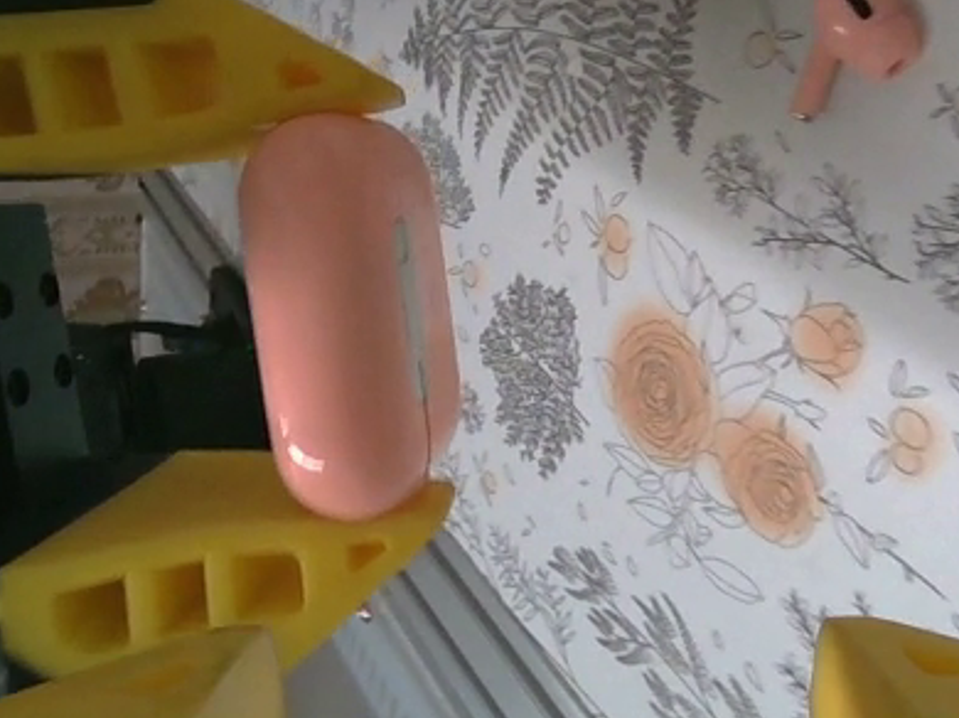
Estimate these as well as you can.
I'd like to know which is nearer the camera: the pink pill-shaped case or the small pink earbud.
The pink pill-shaped case.
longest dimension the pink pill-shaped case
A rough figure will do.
57 mm.
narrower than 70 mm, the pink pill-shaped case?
Yes.
